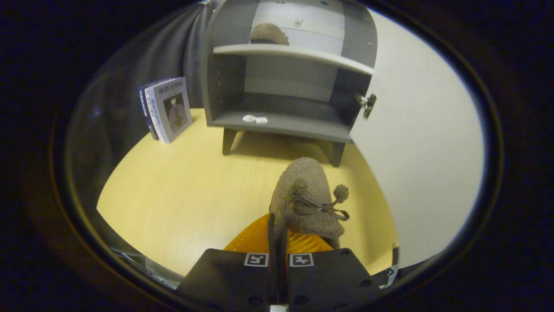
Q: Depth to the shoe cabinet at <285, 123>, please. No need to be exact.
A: 31 cm
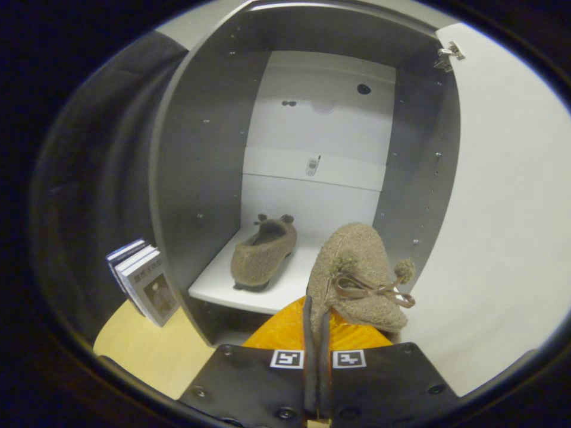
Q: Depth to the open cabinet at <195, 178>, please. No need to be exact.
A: 27 cm
